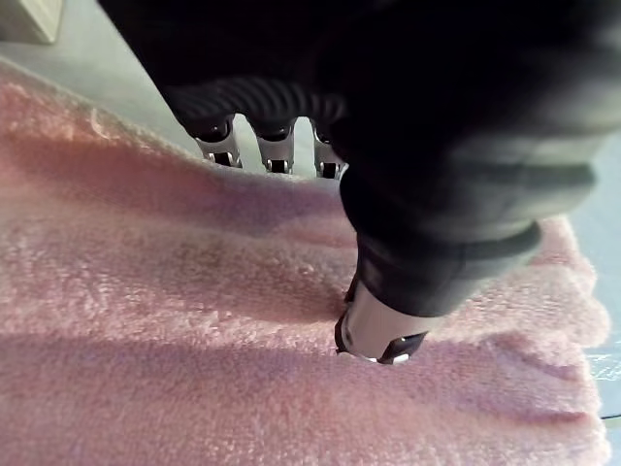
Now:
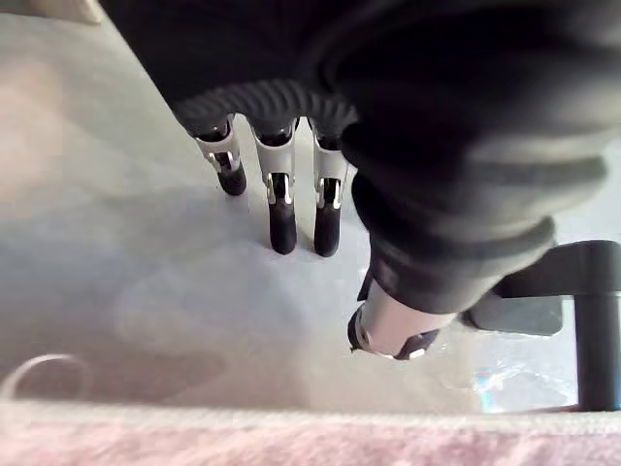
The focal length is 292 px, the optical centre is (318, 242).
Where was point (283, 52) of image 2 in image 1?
on the gripper
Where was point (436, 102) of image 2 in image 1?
on the gripper
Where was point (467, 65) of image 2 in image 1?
on the gripper
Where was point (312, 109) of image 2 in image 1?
on the gripper
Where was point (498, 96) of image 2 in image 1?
on the gripper
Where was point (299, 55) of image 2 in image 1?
on the gripper
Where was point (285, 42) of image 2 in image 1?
on the gripper
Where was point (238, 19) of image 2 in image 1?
on the gripper
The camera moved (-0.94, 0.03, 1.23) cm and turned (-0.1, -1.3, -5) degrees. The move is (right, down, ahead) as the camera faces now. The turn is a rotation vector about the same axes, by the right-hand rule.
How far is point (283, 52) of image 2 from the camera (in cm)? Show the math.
Same point in image 1: it moves with the camera, so can't triangulate
Estimated depth: about 5.9 cm
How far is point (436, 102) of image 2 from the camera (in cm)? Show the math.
Same point in image 1: it moves with the camera, so can't triangulate
Estimated depth: about 4.7 cm
